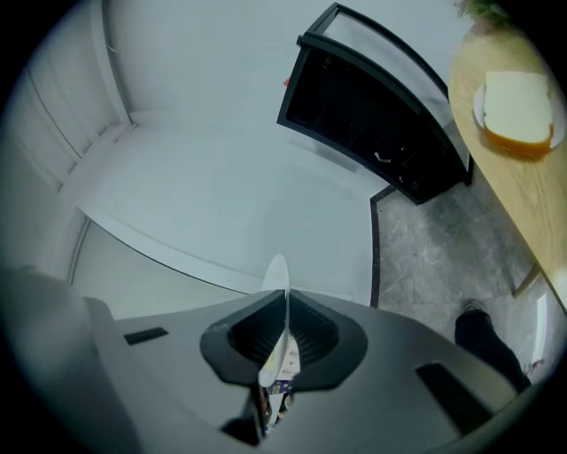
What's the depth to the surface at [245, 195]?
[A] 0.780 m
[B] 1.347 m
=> A
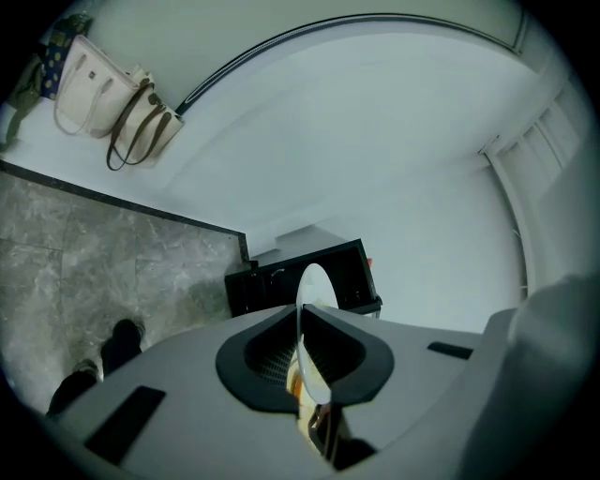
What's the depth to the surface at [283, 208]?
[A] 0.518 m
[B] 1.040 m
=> B
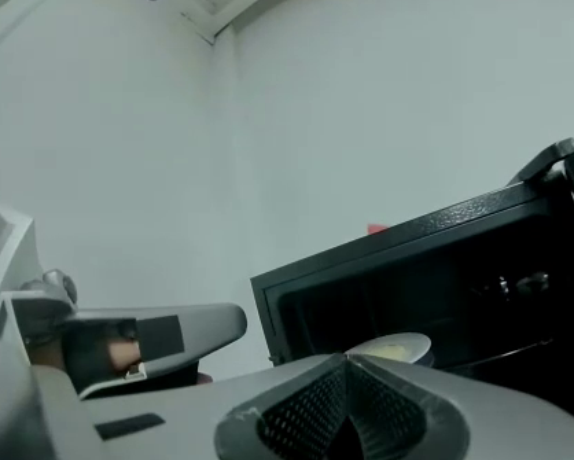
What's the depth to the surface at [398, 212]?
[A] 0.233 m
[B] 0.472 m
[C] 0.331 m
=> B
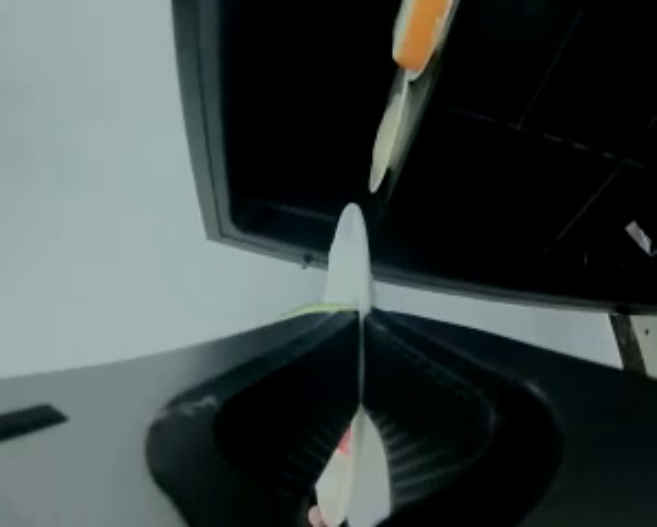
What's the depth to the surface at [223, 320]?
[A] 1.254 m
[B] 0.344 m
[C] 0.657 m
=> C
